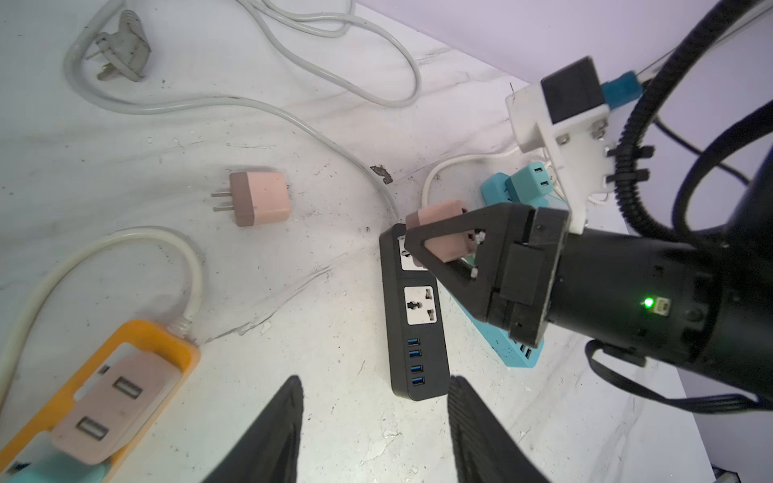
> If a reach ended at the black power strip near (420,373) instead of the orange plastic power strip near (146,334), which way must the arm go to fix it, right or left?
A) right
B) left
B
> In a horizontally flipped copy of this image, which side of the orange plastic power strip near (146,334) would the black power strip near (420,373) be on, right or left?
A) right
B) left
B
